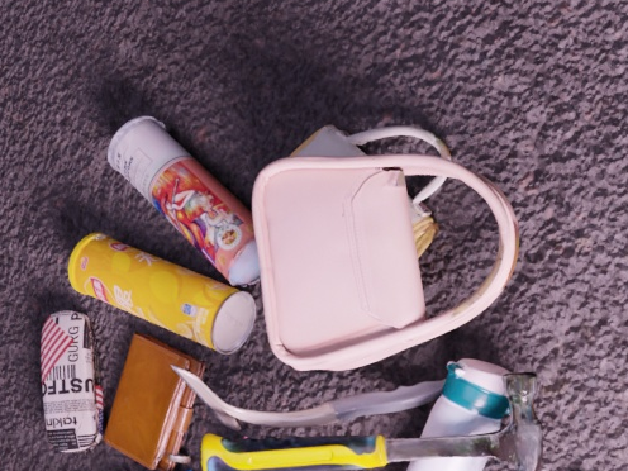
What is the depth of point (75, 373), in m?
1.291
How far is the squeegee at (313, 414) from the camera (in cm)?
111.0
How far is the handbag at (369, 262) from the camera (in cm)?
104.7
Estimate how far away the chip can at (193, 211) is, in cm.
122.6
